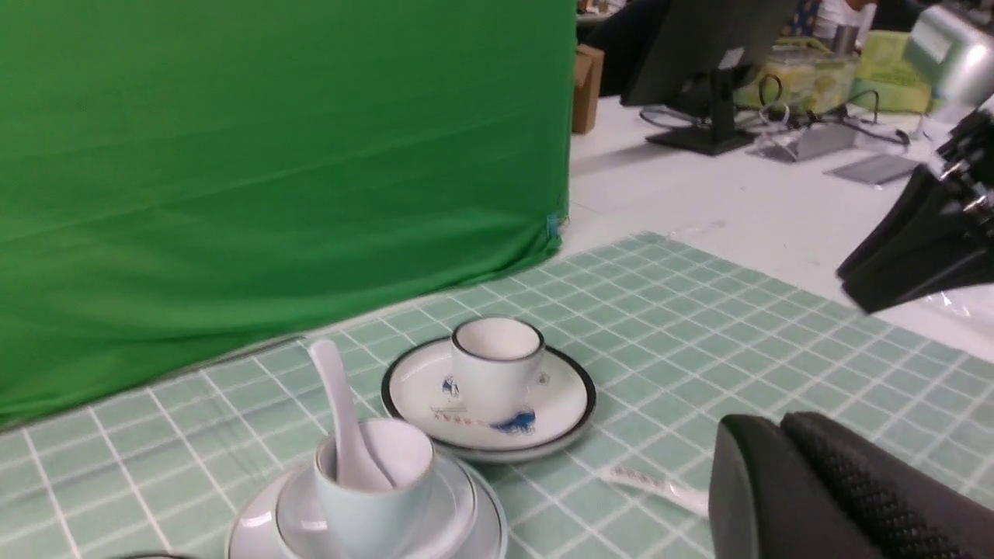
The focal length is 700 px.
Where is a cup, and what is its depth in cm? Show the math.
Position in the image: (498, 344)
Edges: (497, 316), (497, 424)
Span in the image = 424 - 316 = 108 px
True span: about 9.3 cm
Distance = focal length * true span / span in the image = 700 * 9.3 / 108 = 60.3 cm
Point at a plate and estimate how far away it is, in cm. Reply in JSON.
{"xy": [419, 390], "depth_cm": 64.3}
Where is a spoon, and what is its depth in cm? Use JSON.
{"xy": [360, 474], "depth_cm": 45.5}
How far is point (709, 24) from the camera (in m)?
1.446
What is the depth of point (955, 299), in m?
0.904
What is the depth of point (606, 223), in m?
1.090
